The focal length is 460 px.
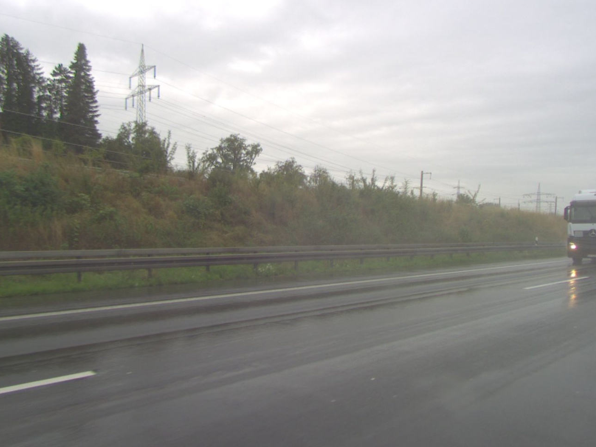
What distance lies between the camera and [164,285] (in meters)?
12.6

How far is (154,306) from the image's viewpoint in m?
8.27

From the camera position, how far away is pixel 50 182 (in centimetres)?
1533

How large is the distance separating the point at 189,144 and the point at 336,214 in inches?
348

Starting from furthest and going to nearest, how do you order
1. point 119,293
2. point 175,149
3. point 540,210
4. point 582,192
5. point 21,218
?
point 540,210 → point 582,192 → point 175,149 → point 21,218 → point 119,293

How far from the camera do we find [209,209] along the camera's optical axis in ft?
64.9

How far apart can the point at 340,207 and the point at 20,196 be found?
18.3 metres

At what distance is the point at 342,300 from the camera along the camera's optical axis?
9.67 metres

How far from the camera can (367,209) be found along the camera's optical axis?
30980mm

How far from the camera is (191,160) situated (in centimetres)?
2334

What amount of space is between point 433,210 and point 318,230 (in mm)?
16827

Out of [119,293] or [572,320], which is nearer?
[572,320]

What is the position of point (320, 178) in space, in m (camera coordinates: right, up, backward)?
(1.42, 2.74, -29.62)

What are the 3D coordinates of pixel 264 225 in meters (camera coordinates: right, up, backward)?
(-1.61, -0.08, -21.49)

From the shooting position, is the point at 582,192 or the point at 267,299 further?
the point at 582,192

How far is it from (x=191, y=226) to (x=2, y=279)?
25.9 feet

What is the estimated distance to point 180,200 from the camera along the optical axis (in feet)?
68.3

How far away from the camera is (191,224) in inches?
738

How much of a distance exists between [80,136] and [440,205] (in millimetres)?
61294

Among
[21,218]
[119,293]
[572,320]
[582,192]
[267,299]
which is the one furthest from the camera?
[582,192]

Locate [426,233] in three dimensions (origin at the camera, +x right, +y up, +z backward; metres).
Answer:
(8.01, -0.61, -29.48)

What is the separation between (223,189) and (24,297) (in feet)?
41.2

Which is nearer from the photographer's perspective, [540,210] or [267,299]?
[267,299]
